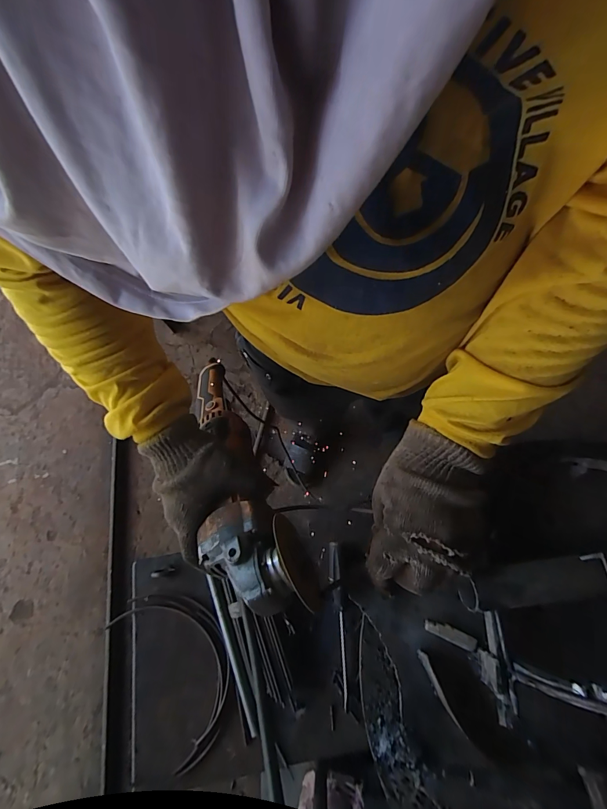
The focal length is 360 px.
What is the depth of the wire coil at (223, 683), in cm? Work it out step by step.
Edge pixels: (153, 595), (181, 776)
True span: about 28.9 cm
Span in pixels = sqrt((181 - 153)^2 + (776 - 595)^2) = 183 px
Distance from the camera = focal length * true span / span in pixels = 360 * 28.9 / 183 = 56.9 cm
